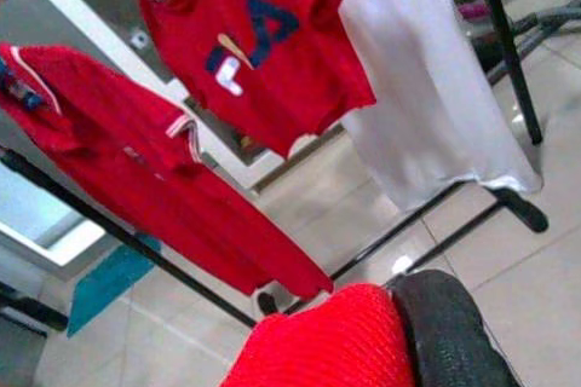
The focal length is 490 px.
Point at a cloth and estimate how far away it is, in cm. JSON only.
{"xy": [436, 131], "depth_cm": 105.9}
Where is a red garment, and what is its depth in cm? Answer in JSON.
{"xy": [110, 133], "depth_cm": 77.6}
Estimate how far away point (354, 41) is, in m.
0.870
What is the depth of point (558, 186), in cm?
106.9
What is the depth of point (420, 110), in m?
1.017
